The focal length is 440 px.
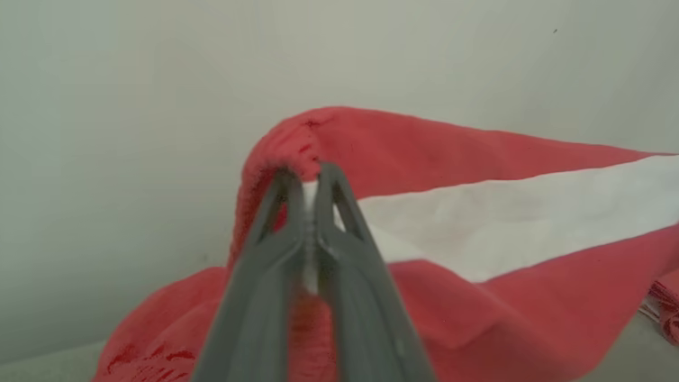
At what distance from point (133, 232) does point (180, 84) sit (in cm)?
14.8

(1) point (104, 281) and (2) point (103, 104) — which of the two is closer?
(2) point (103, 104)

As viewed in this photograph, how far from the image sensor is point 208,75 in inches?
13.40

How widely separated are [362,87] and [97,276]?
31.5 centimetres

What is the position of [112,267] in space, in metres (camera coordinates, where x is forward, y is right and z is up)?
(0.390, -0.211, -0.071)

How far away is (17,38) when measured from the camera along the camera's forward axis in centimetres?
24.9

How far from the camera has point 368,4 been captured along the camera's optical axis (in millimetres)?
395

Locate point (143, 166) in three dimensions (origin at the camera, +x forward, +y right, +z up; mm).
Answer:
(351, -164, 21)

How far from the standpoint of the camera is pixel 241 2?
0.323 metres

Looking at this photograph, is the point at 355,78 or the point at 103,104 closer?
the point at 103,104

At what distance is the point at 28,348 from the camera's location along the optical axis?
0.382m

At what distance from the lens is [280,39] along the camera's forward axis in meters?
0.361

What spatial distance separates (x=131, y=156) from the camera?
0.341 meters

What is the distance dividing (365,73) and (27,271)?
0.358 meters

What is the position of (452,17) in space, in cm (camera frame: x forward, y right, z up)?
(46.6, 12.0, 18.5)

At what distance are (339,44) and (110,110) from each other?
20.9 cm

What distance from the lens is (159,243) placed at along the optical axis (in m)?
0.408

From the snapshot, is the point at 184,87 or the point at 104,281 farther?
the point at 104,281

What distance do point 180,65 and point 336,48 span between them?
0.483 feet

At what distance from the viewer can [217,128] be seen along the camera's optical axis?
1.226 ft

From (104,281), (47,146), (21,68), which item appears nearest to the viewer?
(21,68)

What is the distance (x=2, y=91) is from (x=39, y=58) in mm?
33

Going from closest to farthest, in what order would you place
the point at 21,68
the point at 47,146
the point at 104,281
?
1. the point at 21,68
2. the point at 47,146
3. the point at 104,281
